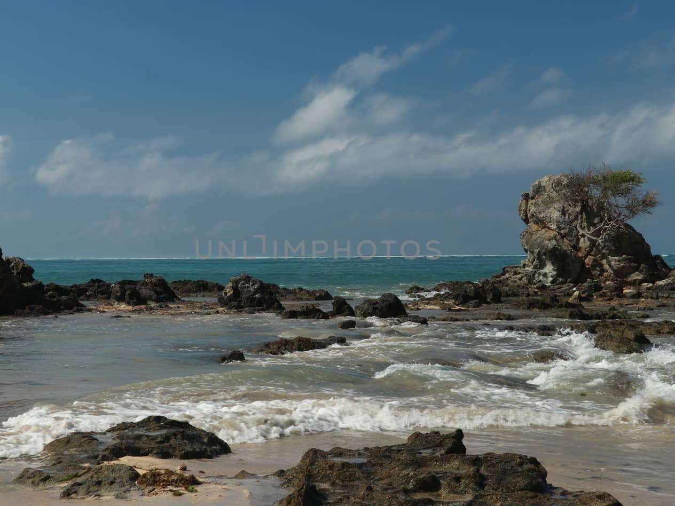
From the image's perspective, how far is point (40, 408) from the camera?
958 cm

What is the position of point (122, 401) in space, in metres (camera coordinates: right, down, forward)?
(-3.22, 2.23, 10.43)

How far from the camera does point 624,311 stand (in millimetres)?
28034

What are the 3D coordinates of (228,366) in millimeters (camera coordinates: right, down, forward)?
(-2272, 2372, 14542)

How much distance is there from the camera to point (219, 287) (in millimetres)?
46116

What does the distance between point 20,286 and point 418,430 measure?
25046 mm

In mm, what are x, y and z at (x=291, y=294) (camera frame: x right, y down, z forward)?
(-2720, 2467, 41176)

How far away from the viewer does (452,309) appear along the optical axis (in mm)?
31442

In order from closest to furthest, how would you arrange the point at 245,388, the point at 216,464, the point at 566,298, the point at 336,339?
1. the point at 216,464
2. the point at 245,388
3. the point at 336,339
4. the point at 566,298

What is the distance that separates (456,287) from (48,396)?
34.3 metres

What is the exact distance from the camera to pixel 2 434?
8.07 metres

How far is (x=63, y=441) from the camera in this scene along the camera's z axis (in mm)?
7558

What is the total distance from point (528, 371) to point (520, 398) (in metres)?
3.23

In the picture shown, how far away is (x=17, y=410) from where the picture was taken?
31.6 ft

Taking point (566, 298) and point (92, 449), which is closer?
point (92, 449)

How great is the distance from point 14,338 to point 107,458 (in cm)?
1471

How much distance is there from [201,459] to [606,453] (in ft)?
15.1

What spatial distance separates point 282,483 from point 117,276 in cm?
7384

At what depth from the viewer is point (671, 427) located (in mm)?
10011

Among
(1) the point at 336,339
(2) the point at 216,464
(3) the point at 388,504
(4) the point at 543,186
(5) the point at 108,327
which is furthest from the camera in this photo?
(4) the point at 543,186

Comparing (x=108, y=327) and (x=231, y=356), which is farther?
(x=108, y=327)

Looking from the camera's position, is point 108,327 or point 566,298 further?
point 566,298

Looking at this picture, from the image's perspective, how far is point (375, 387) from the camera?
12.6m
